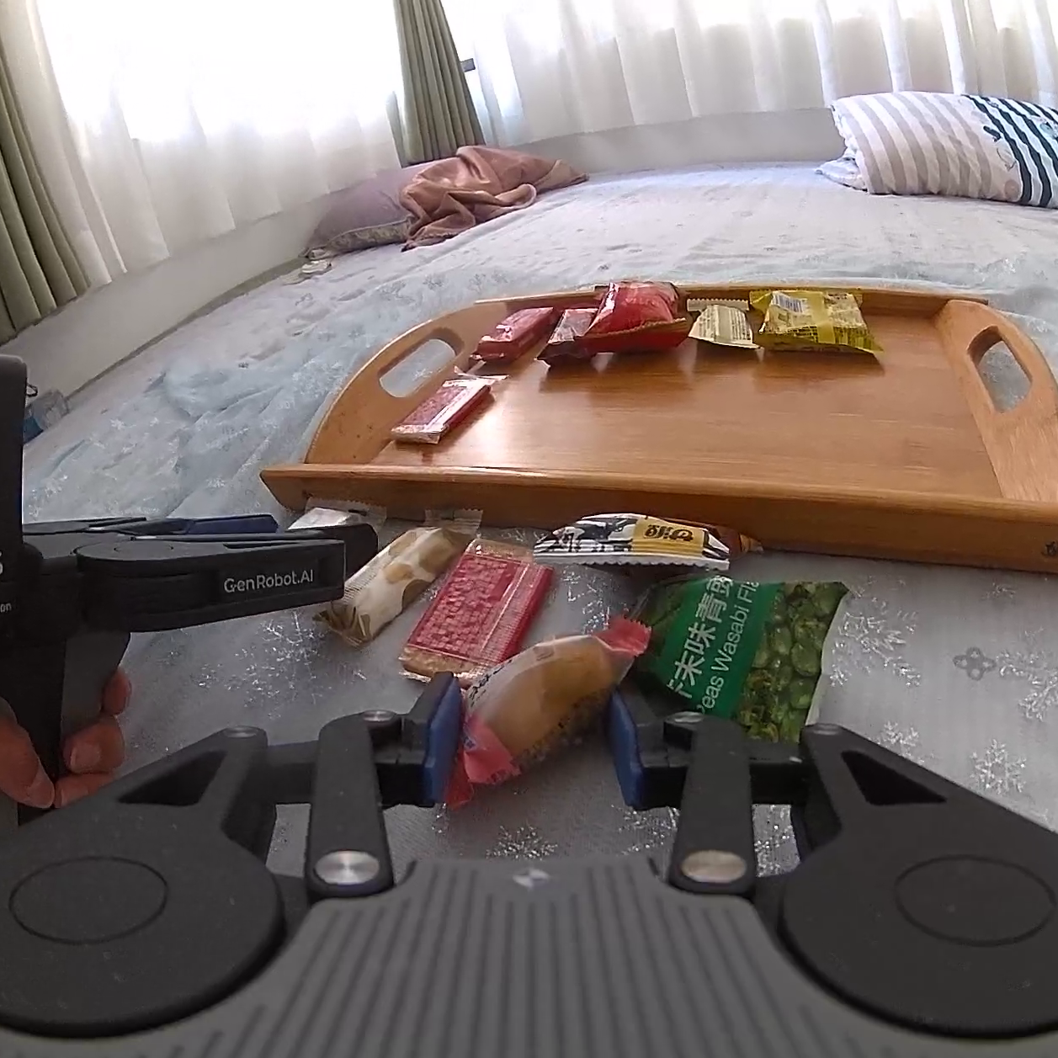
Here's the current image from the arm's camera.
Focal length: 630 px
Taking the black-and-white packet at 638,539 as reference, does the pale nougat bar lie to the right or left of it in the picture?
Answer:
left
Toward which side of the image, left or right, must the green wasabi pea bag at 742,657 move to be horizontally centred?
Answer:
left
If the red flat packet at 481,619 were picked up and set down at the green wasabi pea bag at 742,657, which way would it have moved across the image: left or right?
Answer:
right
So to get the pale nougat bar to the red-ended wrapper, are we moving it closer to the camera or farther from the camera?
Answer:
closer
Is the red-ended wrapper to the right of the green wasabi pea bag at 742,657 or to the left of it, in the image?
Answer:
left
Depth from the camera, the green wasabi pea bag at 742,657 as reference: is the pale nougat bar closer or farther?
Answer:
farther
